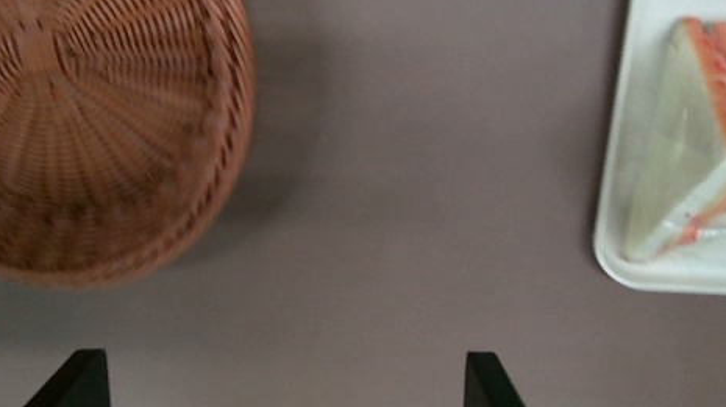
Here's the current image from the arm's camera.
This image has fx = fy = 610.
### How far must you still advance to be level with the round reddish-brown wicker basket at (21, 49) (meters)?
Looks like 0.238 m.

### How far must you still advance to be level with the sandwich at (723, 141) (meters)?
Looks like 0.106 m.

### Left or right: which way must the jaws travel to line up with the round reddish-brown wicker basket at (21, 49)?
Easy: left.

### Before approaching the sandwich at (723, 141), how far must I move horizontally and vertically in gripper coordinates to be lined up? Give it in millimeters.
Move 181 mm to the right and 46 mm up.

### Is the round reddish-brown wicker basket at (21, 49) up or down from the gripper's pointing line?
Move up.

